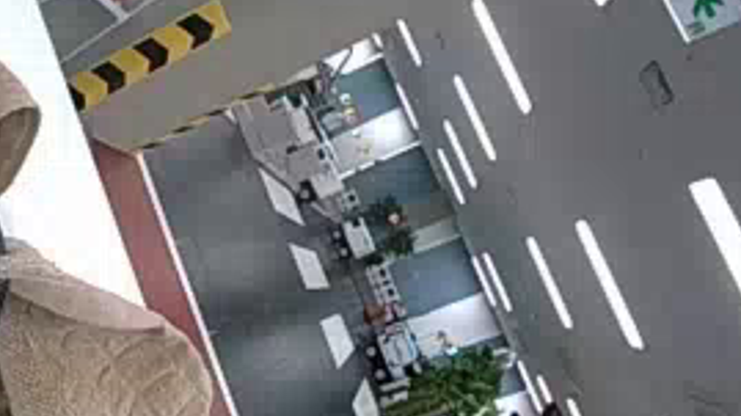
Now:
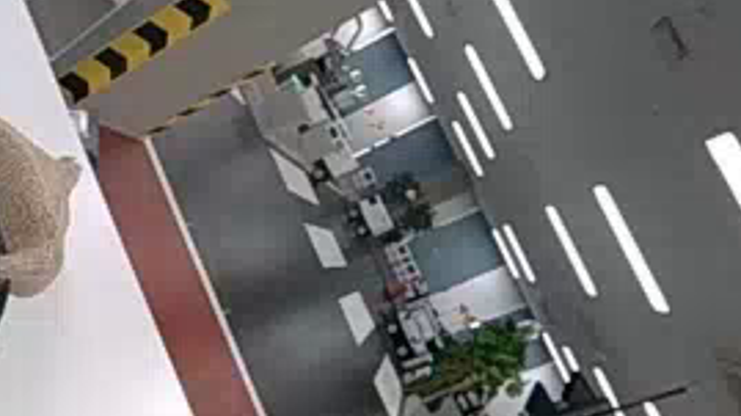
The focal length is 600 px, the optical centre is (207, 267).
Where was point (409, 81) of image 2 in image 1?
[396, 106]
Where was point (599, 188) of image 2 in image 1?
[580, 223]
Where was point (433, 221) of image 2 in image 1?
[414, 246]
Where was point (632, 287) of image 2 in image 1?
[608, 322]
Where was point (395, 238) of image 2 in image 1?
[376, 261]
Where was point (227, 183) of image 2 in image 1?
[215, 201]
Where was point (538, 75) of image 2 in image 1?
[525, 110]
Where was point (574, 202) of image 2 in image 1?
[554, 235]
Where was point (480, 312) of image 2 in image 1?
[457, 338]
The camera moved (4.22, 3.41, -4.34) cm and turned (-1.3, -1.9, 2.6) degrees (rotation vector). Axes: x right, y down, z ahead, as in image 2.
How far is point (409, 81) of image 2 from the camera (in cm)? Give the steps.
Same point in image 1: (396, 106)
Lens distortion: small
Without the rotation = (396, 106) rotated by (1.3, 1.9, -2.6) degrees = (411, 80)
Disparity in x = 411 - 409 = 2 px, too small to triangulate
Estimated depth ≈ 1039.7 cm
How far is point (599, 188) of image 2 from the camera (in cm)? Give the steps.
Same point in image 1: (580, 223)
Lens distortion: small
Without the rotation = (580, 223) rotated by (1.3, 1.9, -2.6) degrees = (606, 190)
Disparity in x = 606 - 599 = 7 px, too small to triangulate
Estimated depth ≈ 546.2 cm
